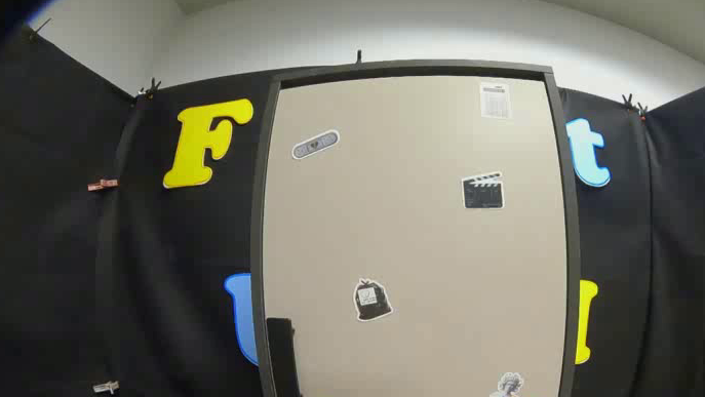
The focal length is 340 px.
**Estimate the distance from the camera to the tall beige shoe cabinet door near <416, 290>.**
0.318 metres

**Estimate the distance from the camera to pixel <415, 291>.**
0.318 metres

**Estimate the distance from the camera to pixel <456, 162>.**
0.342 metres

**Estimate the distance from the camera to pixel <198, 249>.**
0.859 metres

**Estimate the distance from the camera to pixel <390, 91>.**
0.381 metres

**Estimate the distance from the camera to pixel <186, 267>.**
0.847 metres

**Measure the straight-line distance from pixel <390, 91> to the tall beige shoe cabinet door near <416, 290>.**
0.260 metres

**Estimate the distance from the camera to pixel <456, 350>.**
0.293 metres

